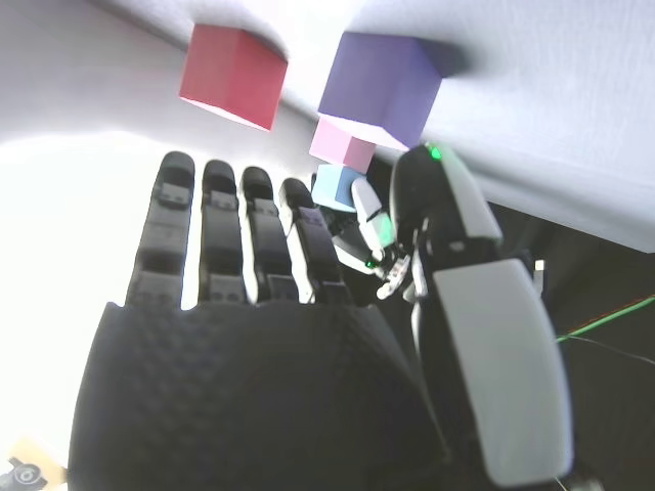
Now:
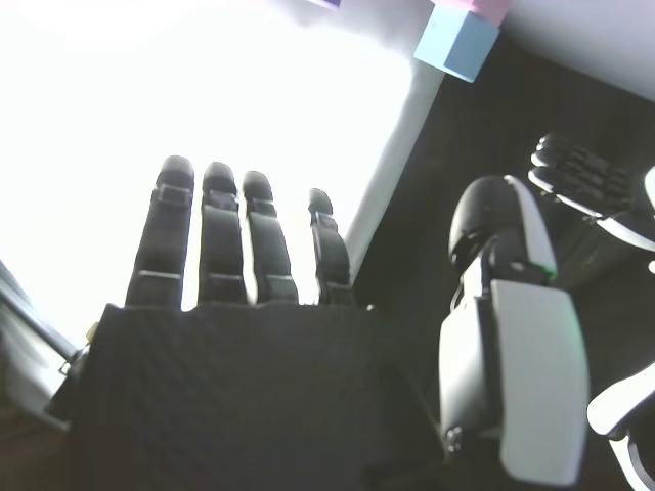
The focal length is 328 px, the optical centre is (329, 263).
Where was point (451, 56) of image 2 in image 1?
[338, 195]
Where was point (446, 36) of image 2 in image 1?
[332, 180]
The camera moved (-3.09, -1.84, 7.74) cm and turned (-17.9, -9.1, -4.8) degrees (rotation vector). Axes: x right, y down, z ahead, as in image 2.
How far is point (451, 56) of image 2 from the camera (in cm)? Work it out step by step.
In image 1: (338, 195)
Lens distortion: too large to triangulate
Depth: about 32.9 cm
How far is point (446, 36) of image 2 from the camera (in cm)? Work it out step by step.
In image 1: (332, 180)
Lens distortion: too large to triangulate
Depth: about 32.6 cm
